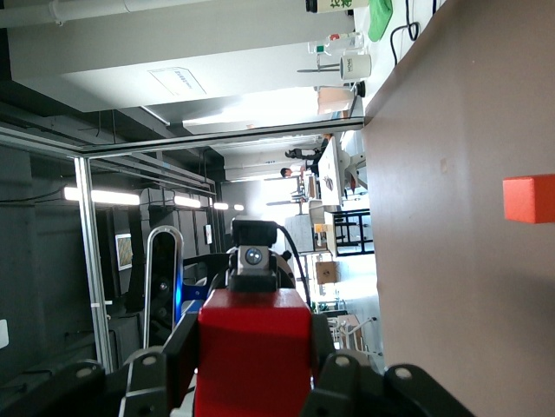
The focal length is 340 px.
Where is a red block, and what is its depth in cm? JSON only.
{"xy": [529, 195], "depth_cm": 35.1}
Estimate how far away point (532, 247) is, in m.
0.421
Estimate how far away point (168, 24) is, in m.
2.545
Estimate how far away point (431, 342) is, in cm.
80.4
